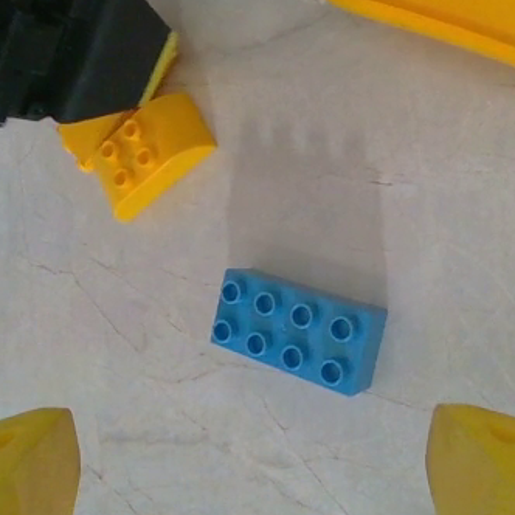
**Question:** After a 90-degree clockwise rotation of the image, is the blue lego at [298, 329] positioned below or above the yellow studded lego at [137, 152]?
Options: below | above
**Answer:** below

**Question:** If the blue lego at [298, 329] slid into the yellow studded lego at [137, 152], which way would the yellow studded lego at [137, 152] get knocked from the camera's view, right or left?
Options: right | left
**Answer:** left

